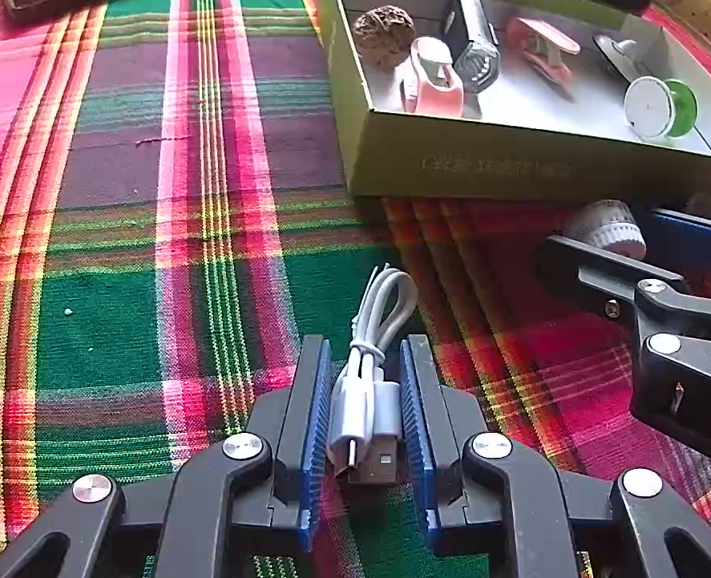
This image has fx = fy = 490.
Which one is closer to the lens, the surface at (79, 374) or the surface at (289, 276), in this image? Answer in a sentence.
The nearer one is the surface at (79, 374).
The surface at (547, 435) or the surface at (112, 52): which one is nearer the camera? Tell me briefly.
The surface at (547, 435).
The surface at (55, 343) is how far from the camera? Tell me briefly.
11.7 centimeters, roughly.
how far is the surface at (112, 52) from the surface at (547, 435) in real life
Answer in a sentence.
My estimate is 23.0 centimeters.
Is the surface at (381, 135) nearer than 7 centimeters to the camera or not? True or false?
false
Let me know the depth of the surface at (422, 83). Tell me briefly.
Somewhere near 17.0 centimeters.
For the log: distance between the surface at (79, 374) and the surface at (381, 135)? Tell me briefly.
Roughly 10.8 centimeters.
